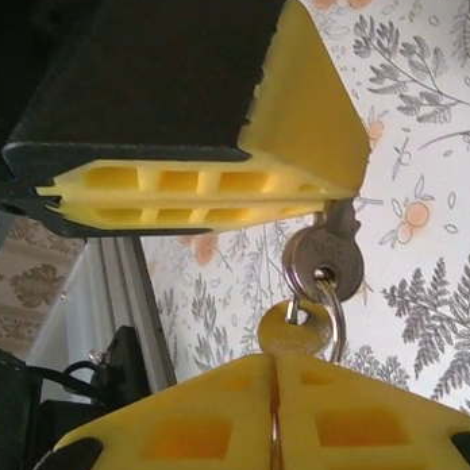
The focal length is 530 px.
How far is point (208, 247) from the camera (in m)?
0.376
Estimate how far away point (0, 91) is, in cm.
8.9
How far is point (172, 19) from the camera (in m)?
0.092
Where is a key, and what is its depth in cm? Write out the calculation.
Location: (322, 250)
Endpoints: (283, 256), (358, 249)
Span in the image = sqrt((358 - 283)^2 + (256 - 249)^2) = 75 px
Physical span ≈ 1.6 cm
Distance from the camera = focal length * physical span / span in the image = 530 * 1.6 / 75 = 11.3 cm
